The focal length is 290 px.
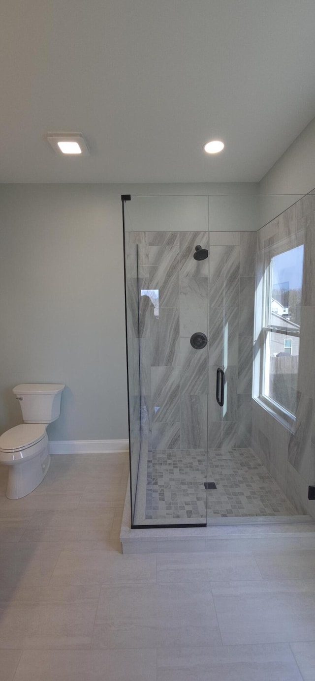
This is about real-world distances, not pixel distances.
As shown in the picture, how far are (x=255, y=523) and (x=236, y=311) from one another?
153 cm

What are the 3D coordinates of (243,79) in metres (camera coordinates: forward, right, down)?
(1.44, 0.43, -1.32)

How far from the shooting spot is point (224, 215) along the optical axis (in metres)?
2.47

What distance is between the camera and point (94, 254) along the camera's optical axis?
270 cm

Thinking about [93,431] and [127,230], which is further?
[93,431]

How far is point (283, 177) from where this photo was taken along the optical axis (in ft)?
7.12

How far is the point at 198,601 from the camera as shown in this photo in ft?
4.71

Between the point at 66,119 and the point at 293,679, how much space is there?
2.93 meters

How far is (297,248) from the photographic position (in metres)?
1.92

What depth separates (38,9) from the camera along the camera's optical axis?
1096 mm

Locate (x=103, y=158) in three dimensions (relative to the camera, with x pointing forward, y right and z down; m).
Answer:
(2.14, -0.41, -1.37)

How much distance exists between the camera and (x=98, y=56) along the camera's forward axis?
130 cm

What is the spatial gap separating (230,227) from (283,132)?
0.75m

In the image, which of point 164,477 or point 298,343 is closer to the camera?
point 298,343

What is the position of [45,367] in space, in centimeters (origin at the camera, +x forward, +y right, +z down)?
(281, -110, 27)

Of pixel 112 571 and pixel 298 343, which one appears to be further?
pixel 298 343

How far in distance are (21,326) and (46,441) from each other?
1103 millimetres

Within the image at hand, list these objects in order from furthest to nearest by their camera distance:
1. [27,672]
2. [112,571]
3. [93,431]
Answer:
[93,431] > [112,571] > [27,672]

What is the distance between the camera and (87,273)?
2711 mm

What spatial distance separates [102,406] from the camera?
287 cm

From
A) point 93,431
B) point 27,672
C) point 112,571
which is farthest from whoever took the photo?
point 93,431

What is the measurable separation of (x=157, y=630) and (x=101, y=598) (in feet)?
1.06

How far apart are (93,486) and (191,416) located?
3.35 ft
